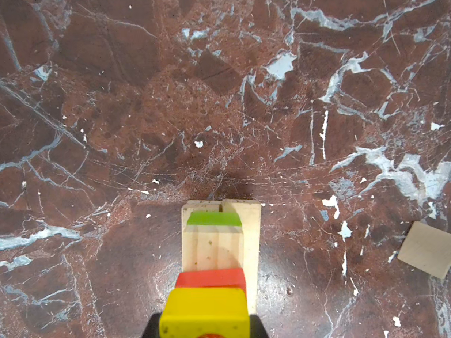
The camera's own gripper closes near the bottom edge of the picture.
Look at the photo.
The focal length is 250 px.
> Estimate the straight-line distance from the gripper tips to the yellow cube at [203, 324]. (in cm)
2.0
